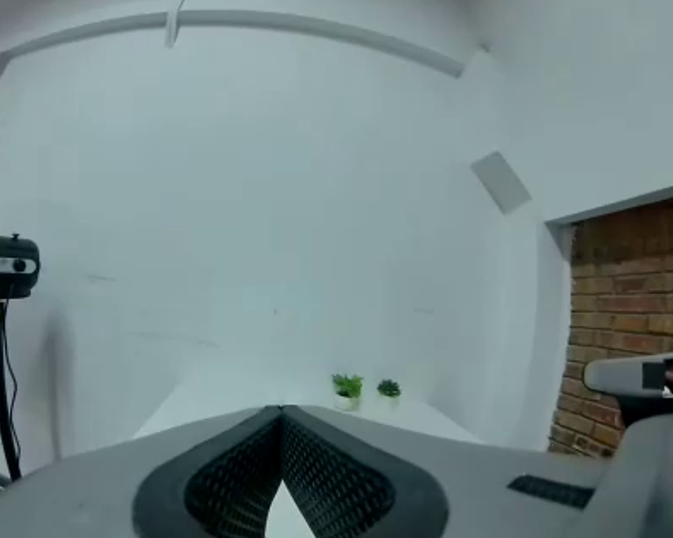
1. Tell me the distance between pixel (188,245) and pixel (94,251). Measure in cm.
Roughly 30.8 cm.
2. what is distance of pixel (325,269) to the camera
Measure in cm.
Close to 75.2 cm.
3. Tell me which of pixel (496,400) and pixel (188,245) sits nearer to the lens.
I'd say pixel (188,245).
4. Estimate the distance between the camera and pixel (207,161). Measure in cm.
I'd estimate 68.2 cm.
5. For the log: distance between pixel (192,154) and pixel (503,260) (cm)?
About 113.5 cm.
6. Distance between pixel (207,161) and pixel (325,269) please
Measure in cm.
Just about 48.4 cm.
7. Say which is more distant from the camera: pixel (503,260) or pixel (94,251).
My answer is pixel (503,260).
